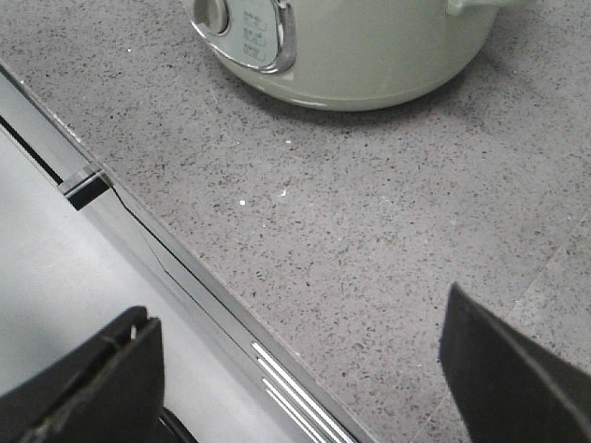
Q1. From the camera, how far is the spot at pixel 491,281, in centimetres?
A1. 30.0

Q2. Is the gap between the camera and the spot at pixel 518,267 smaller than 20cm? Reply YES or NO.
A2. NO.

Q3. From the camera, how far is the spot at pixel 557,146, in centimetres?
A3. 35.1

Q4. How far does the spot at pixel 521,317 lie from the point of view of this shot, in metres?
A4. 0.289

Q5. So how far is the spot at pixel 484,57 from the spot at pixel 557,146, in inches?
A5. 4.0

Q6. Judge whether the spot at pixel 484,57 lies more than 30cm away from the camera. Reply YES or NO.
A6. YES.

